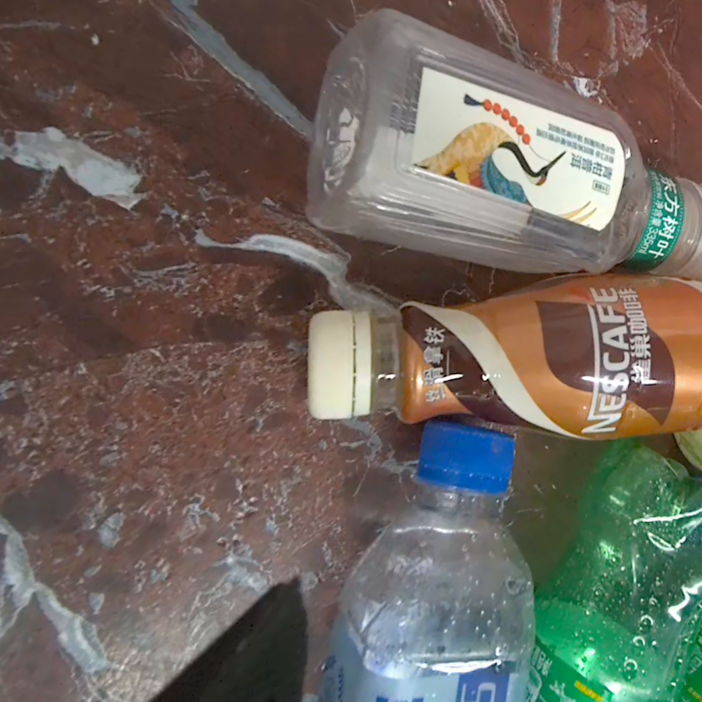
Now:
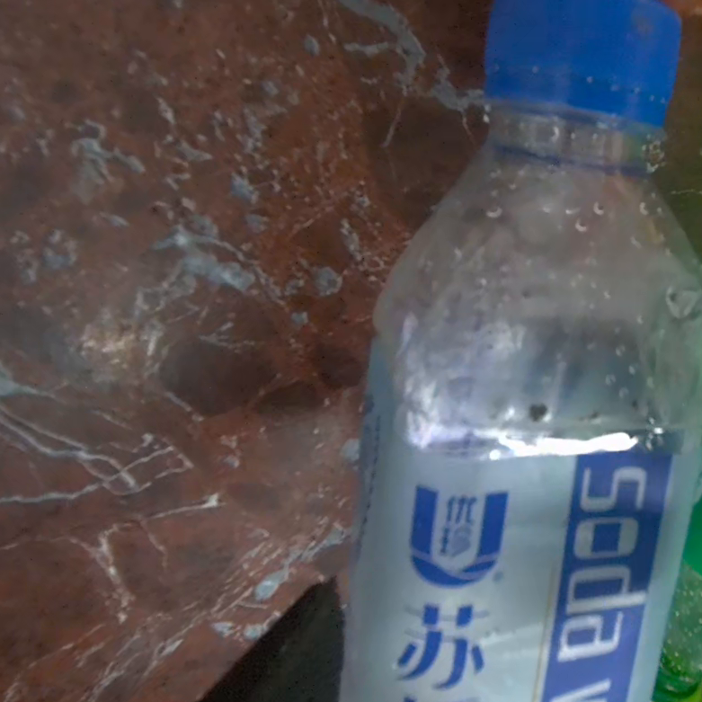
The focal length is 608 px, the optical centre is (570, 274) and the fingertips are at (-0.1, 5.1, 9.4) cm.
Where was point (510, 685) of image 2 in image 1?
out of view
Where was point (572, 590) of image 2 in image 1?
out of view
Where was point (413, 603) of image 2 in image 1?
out of view
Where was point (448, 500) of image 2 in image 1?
out of view
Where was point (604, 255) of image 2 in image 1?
[475, 562]
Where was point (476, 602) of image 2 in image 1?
out of view
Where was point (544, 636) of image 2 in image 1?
out of view
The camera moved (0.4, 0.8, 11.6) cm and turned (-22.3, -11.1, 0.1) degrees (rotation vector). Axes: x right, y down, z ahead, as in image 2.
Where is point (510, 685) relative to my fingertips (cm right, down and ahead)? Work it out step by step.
Same point in image 1: out of view, so can't triangulate
Estimated depth ≈ 9.2 cm
Right of the camera ≈ -0.9 cm
Down from the camera ≈ 5.8 cm
From the fingertips = (right, down, depth) - fingertips = (-0.9, 5.8, 9.2) - (-0.1, 5.1, 9.4) = (-0.8, 0.7, -0.2) cm
Between the fingers? yes
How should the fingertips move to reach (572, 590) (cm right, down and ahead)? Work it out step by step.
Same point in image 1: out of view, so can't triangulate
Estimated depth ≈ 9.3 cm
Right of the camera ≈ 0.0 cm
Down from the camera ≈ 4.5 cm
From the fingertips = (right, down, depth) - fingertips = (0.0, 4.5, 9.3) - (-0.1, 5.1, 9.4) = (0.1, -0.6, -0.1) cm
Between the fingers? yes
